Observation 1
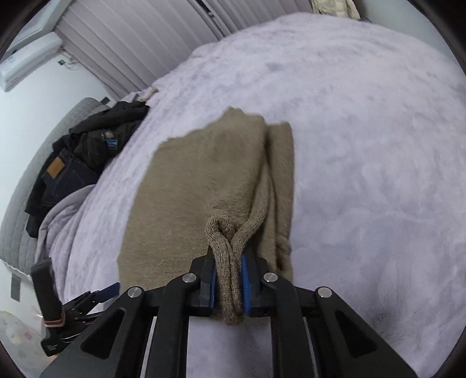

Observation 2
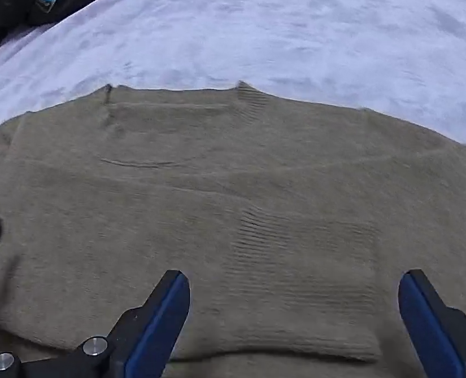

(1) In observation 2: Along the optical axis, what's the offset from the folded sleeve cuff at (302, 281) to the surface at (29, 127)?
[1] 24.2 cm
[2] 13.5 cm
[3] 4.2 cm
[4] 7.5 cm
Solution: [2]
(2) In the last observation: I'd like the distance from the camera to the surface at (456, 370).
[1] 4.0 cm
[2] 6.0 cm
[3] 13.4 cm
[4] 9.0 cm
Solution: [2]
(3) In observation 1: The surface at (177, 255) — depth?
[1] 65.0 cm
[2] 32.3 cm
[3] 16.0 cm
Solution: [3]
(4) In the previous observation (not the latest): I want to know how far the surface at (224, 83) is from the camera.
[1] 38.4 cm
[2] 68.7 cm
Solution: [1]
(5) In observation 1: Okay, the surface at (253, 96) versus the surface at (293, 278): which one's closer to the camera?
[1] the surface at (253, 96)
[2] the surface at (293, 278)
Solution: [2]
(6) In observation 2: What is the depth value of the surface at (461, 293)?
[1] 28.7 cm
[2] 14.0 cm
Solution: [2]
